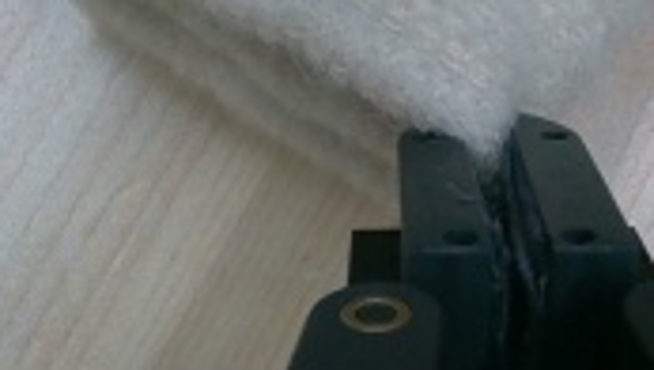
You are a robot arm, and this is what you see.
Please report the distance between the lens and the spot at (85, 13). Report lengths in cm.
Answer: 13.4
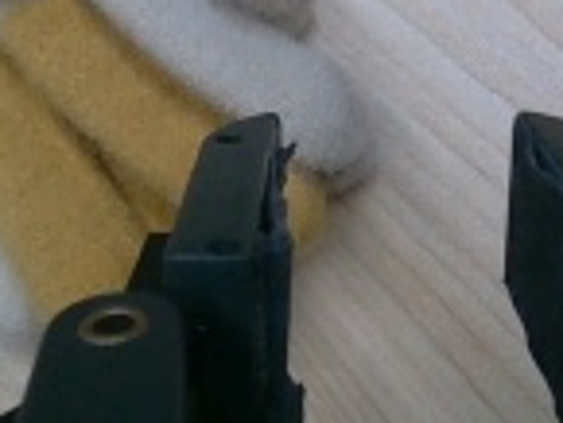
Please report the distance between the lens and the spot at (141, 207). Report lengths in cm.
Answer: 15.3
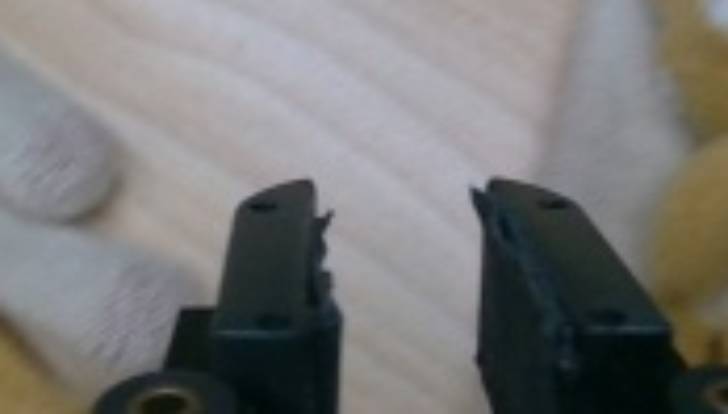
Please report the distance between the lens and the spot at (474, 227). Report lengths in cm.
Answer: 17.2
